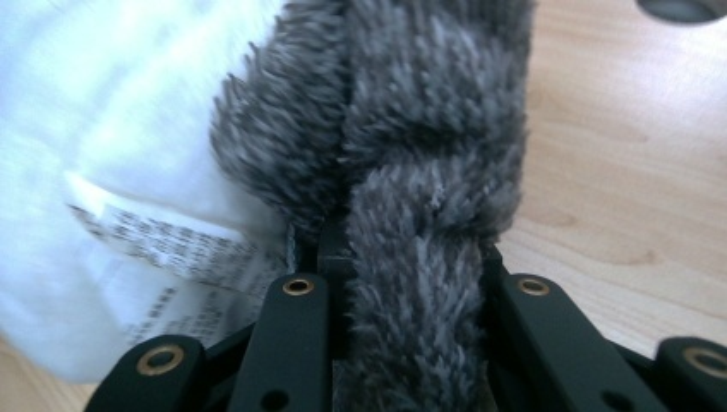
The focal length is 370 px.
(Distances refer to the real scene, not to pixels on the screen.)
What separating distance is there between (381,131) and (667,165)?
17.2 cm

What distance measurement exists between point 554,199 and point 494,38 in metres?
0.131

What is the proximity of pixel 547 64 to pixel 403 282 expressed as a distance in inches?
7.85

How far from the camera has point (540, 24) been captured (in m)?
0.228

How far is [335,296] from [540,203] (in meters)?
0.138

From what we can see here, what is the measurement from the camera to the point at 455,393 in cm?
6.6

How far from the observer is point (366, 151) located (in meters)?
0.077

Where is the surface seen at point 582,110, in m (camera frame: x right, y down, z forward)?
(0.116, -0.050, 0.196)

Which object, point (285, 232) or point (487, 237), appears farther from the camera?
point (285, 232)

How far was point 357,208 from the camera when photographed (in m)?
0.075

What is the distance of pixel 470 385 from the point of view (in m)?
0.067

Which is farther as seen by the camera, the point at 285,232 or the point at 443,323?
the point at 285,232

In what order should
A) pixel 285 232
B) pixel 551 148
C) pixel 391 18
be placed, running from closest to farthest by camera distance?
pixel 391 18 → pixel 285 232 → pixel 551 148

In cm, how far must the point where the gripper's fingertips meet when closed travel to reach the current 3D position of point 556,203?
10.7

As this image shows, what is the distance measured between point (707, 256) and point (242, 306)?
0.606 ft

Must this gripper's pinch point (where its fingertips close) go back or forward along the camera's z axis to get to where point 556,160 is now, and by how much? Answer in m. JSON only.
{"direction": "forward", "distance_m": 0.075}

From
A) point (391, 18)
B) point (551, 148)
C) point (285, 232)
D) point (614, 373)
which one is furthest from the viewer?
point (551, 148)

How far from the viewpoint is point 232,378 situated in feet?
0.216

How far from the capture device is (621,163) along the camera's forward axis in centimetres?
18.0

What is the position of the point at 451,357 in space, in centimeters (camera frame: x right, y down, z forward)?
(1.6, 2.7, 6.6)

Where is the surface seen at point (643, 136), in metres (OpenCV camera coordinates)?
(0.139, -0.034, 0.183)

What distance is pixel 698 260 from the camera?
155 millimetres

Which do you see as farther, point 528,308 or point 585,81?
point 585,81

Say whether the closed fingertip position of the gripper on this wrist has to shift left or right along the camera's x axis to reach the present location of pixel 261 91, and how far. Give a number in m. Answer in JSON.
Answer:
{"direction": "left", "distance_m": 0.031}

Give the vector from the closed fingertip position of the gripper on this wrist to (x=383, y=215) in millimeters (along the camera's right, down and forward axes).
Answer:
(-5, -5, -40)

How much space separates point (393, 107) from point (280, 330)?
0.149 feet

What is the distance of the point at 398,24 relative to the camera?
71mm
